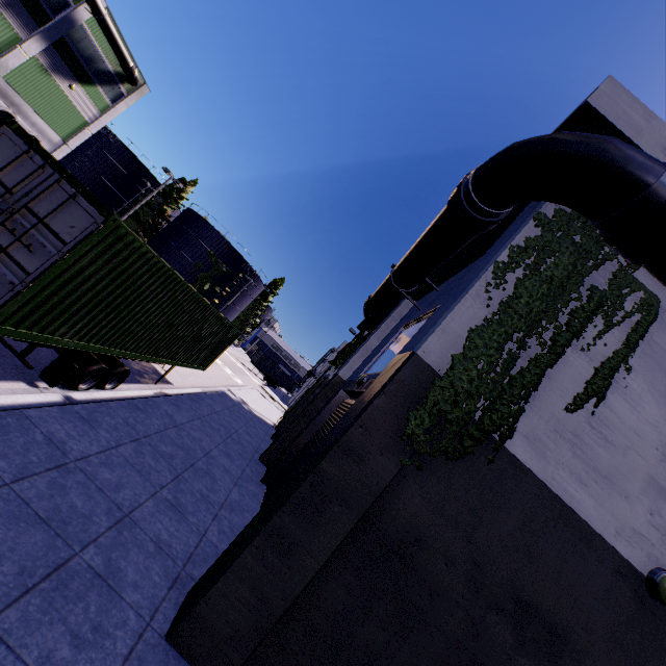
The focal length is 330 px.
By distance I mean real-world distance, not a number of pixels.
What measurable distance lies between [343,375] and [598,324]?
1008cm

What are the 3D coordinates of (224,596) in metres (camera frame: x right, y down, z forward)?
(-1.40, 3.39, 4.28)

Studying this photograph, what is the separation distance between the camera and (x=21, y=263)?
4.70m

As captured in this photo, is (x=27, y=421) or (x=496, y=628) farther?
(x=27, y=421)

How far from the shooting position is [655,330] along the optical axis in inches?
239

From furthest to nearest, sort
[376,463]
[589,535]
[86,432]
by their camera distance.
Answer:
[86,432]
[589,535]
[376,463]

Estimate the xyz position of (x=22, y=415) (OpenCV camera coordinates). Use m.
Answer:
(-5.06, 1.35, 5.43)

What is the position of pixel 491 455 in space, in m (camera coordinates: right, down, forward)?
(2.56, 1.97, 5.37)

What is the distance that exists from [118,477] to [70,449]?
0.93m

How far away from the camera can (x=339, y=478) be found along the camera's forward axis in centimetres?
464

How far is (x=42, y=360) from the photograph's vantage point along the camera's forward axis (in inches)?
309

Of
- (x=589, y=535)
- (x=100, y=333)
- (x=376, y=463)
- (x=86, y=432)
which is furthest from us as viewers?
(x=100, y=333)

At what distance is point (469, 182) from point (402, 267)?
14.7ft

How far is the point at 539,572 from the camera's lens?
5.21 metres

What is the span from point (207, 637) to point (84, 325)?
5.47 metres

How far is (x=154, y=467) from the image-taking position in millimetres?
7227

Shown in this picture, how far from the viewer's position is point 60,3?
25.0 m

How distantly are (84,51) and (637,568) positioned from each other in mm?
44412

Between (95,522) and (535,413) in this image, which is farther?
(535,413)

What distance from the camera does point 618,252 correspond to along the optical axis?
5391mm

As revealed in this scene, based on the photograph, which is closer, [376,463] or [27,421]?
[376,463]

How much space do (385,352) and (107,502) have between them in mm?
9163

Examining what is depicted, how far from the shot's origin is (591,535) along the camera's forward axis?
17.7 ft
